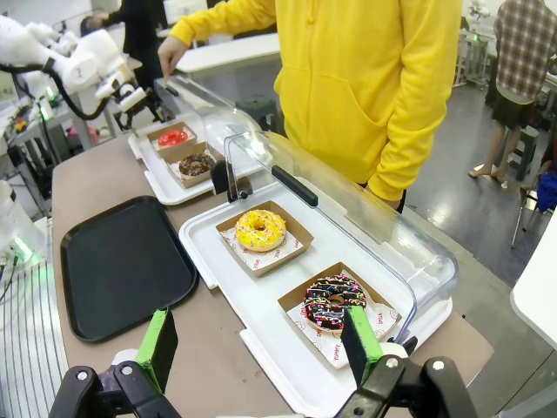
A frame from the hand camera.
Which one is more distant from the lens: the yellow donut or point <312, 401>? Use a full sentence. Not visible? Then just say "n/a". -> Looking at the yellow donut and point <312, 401>, the one further back is the yellow donut.
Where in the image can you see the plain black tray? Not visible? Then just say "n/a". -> <123, 262>
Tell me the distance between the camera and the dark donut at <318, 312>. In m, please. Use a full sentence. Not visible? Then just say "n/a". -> In this image, the depth of the dark donut at <318, 312> is roughly 0.440 m.
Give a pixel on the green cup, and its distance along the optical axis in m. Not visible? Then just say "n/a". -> n/a
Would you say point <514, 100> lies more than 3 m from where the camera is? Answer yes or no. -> No
